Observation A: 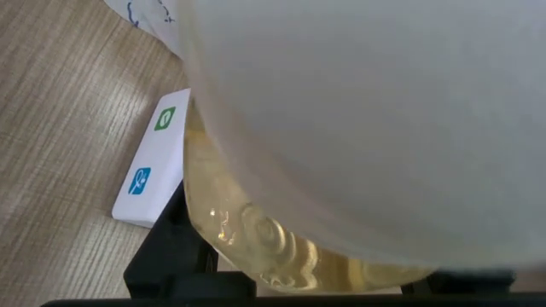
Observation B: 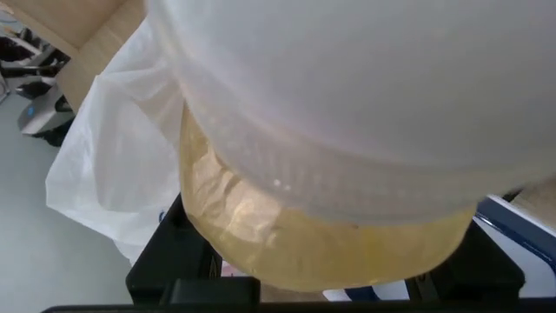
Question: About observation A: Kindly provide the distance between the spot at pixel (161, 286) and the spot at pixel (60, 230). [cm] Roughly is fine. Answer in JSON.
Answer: {"result_cm": 14}

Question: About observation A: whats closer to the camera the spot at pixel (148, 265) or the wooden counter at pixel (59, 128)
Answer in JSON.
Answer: {"result": "spot at pixel (148, 265)"}

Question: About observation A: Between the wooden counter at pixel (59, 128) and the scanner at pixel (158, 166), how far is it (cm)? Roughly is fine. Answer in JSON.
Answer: {"result_cm": 6}

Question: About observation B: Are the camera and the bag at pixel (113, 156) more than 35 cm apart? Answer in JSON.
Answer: {"result": false}

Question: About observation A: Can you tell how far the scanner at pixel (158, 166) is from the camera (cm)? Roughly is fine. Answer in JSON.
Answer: {"result_cm": 17}

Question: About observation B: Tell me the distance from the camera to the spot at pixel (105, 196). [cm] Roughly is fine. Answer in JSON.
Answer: {"result_cm": 23}

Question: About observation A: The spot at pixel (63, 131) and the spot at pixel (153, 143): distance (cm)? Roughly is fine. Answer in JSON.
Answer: {"result_cm": 5}

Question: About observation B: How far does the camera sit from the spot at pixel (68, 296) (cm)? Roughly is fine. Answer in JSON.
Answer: {"result_cm": 126}

